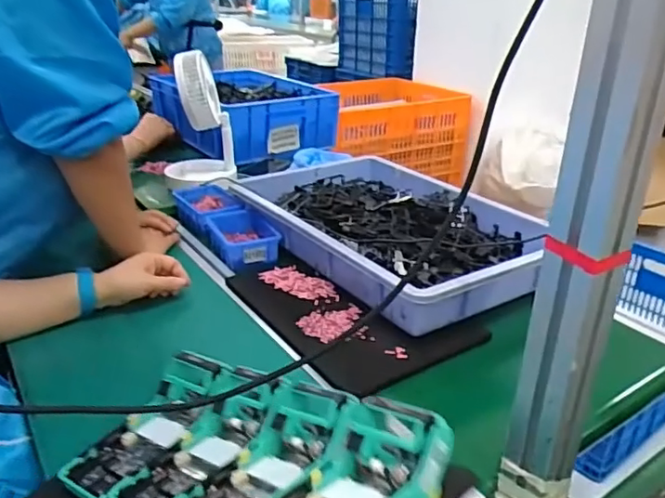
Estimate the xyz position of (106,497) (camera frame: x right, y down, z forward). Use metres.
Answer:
(-0.193, 0.211, 0.494)

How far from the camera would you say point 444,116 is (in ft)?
6.476

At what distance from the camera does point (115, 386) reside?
2.671 feet

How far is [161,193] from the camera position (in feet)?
4.049

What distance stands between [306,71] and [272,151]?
142.2 centimetres

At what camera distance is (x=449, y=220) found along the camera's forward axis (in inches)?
39.59

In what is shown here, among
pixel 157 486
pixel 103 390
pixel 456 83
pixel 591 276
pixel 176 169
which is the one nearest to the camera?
pixel 591 276

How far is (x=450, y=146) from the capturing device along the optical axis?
6.690ft

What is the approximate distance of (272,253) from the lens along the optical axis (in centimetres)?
99.3

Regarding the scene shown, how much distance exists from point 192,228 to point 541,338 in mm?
785

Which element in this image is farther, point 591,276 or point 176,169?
point 176,169

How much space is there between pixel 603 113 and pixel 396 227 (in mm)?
629

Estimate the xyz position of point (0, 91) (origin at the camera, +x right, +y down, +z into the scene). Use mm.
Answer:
(-382, -181, 667)

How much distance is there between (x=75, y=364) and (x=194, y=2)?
2274 mm

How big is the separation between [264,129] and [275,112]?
0.166 feet

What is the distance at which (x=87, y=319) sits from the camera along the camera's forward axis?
2.688 feet

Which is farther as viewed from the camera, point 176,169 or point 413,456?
point 176,169

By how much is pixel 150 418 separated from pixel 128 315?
0.286m

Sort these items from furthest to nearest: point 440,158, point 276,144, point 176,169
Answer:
point 440,158 → point 276,144 → point 176,169

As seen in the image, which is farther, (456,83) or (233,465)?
(456,83)

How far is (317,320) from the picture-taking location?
820 mm

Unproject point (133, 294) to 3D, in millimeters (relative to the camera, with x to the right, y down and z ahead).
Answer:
(-288, 65, 837)

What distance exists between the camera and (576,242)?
1.251 feet
